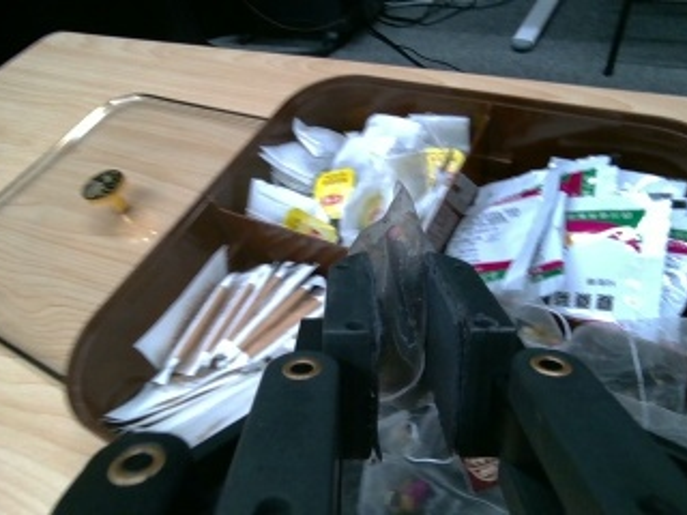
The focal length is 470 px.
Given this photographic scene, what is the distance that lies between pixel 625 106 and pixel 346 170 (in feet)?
0.74

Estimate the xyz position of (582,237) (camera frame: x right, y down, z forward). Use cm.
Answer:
(11.6, -1.0, 22.2)

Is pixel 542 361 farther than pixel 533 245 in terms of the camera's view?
No

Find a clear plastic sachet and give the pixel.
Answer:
(400,243)

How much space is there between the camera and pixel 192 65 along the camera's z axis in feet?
1.61

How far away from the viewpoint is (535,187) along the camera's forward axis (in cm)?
24.2

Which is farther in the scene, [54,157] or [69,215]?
[54,157]

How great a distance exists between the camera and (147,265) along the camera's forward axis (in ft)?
0.80

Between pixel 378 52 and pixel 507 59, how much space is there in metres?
0.43

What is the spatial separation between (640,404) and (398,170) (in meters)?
0.16

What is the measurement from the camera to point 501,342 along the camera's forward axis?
0.07 m

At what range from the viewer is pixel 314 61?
0.45 meters

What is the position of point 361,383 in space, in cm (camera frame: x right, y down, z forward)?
(0.3, 2.0, 7.5)

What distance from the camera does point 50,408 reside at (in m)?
0.28

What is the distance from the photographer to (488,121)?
280 mm

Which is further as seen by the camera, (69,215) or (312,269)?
(69,215)

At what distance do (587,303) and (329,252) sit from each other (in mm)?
126

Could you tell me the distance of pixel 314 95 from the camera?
1.025ft
